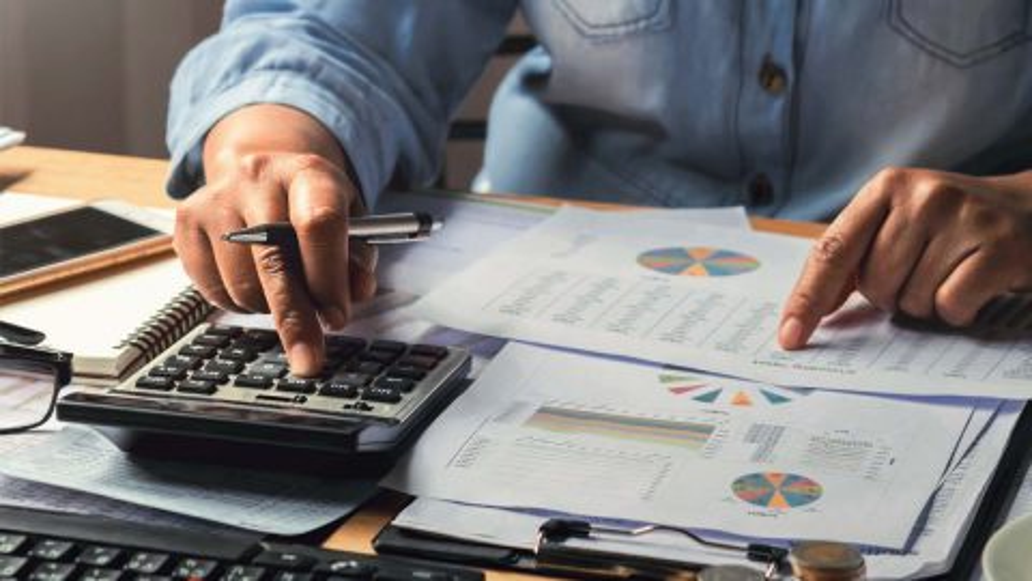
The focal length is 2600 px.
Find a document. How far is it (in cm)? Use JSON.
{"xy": [686, 448], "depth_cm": 133.8}
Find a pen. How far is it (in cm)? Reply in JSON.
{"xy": [355, 231], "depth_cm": 150.4}
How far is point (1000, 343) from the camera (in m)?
1.501
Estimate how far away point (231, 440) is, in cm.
130.9
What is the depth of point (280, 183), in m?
1.564
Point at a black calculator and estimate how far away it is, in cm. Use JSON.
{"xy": [278, 399], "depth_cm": 134.4}
